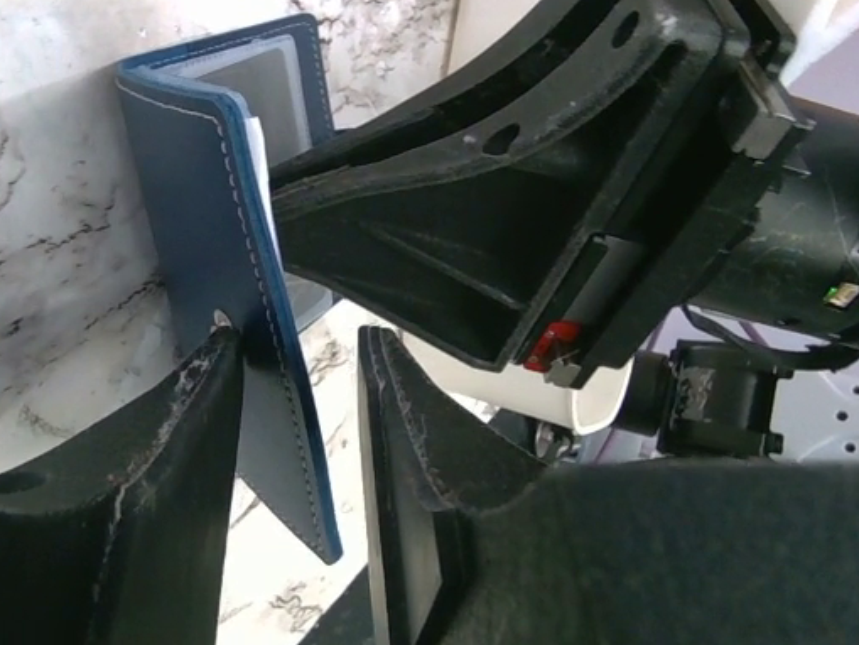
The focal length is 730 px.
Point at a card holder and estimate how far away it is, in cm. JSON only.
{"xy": [215, 113], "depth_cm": 13.0}
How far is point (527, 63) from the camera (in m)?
0.178
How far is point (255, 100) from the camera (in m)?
0.218
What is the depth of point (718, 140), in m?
0.143
